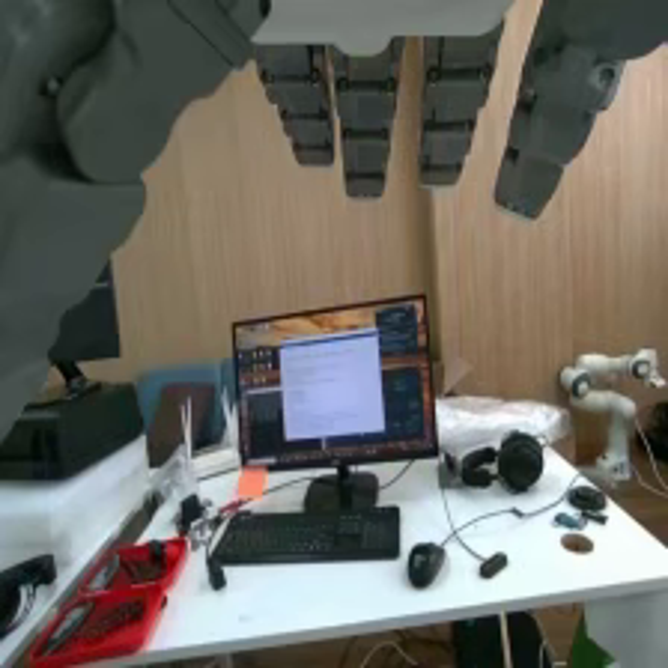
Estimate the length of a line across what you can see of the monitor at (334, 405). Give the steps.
Actual size ~ 52.3 cm
Edges: (240, 412), (433, 398)
Size in pixels = sqrt((433 - 240)**2 + (412 - 398)**2) = 194 px
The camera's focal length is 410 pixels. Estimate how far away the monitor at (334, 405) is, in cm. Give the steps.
Depth = focal length * actual size / size in pixels = 410 * 52.3 / 194 = 110.5 cm
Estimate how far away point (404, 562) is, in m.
0.855
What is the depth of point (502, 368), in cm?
251.3
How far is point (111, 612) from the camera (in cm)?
81.0
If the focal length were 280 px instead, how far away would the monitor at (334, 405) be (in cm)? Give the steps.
Depth = focal length * actual size / size in pixels = 280 * 52.3 / 194 = 75.5 cm
